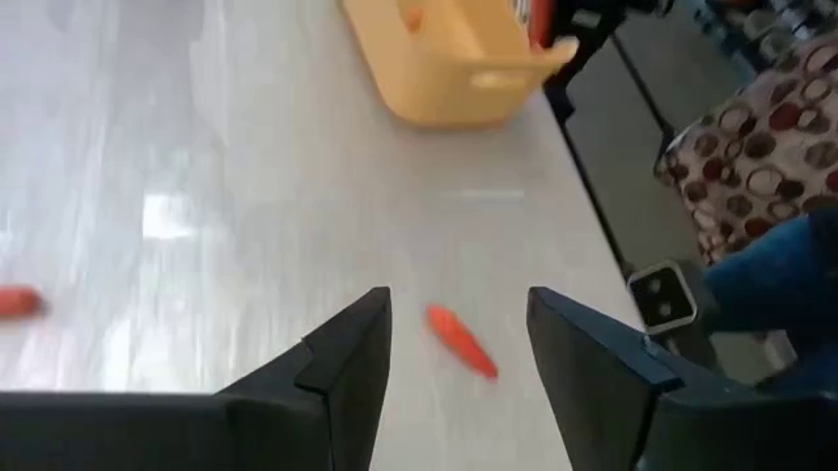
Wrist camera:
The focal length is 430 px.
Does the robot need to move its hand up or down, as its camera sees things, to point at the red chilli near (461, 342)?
down
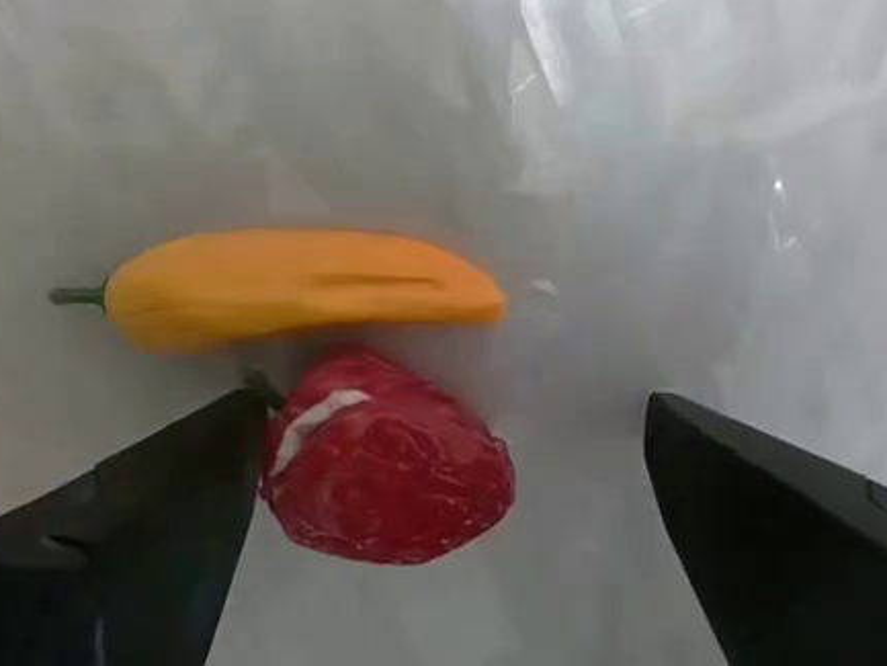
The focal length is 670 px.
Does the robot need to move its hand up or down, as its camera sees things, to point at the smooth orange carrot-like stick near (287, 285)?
up
